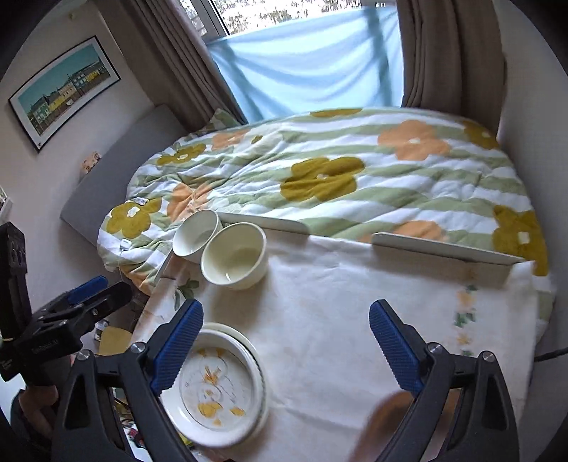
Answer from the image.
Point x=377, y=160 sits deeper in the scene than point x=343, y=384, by forty-four centimetres.
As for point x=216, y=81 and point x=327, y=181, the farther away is point x=216, y=81.
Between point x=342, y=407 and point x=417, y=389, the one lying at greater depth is point x=342, y=407.
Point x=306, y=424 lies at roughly twenty centimetres from the camera.
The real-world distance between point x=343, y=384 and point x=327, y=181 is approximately fifty-nine centimetres.
